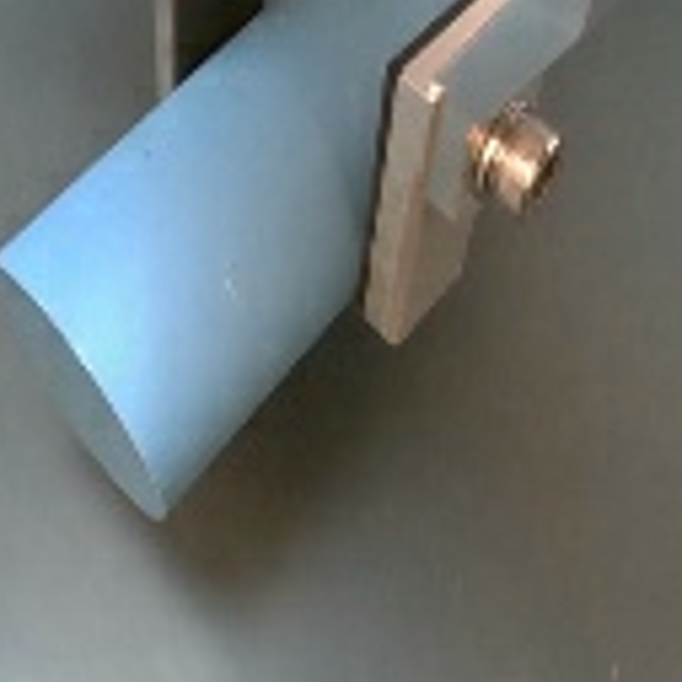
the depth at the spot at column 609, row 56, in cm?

21.5cm.

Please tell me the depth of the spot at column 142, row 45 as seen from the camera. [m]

0.214m.

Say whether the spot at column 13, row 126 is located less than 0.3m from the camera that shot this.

Yes.

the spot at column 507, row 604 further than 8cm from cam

Yes.

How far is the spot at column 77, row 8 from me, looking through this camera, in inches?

8.7in.

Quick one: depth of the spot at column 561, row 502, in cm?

16.0cm.

